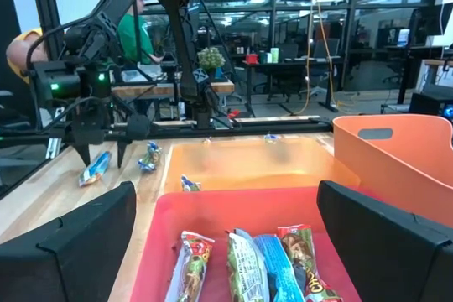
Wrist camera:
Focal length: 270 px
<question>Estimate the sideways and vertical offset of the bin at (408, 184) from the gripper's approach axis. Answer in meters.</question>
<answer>Right 0.181 m, down 0.067 m</answer>
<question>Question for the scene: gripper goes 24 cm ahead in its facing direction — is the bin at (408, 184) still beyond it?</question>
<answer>No</answer>
